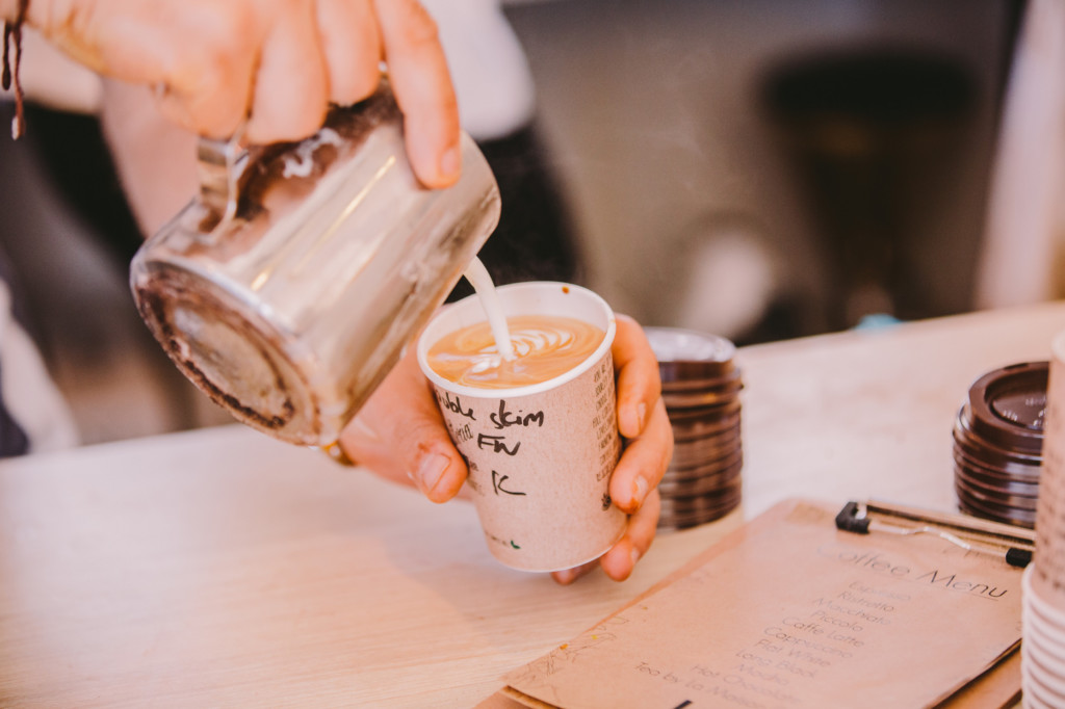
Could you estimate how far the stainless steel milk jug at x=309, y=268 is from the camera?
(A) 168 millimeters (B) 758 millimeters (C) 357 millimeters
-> C
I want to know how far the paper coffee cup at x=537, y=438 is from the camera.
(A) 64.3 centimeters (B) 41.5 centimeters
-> B
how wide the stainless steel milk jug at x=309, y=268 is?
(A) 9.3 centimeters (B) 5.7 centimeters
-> A
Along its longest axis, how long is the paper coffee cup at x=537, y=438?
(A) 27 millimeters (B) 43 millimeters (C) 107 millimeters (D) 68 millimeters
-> C
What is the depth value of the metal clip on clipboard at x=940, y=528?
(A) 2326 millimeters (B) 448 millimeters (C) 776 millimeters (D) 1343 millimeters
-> B
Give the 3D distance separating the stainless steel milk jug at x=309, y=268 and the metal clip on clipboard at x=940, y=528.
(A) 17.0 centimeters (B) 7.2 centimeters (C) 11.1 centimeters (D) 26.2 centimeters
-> D
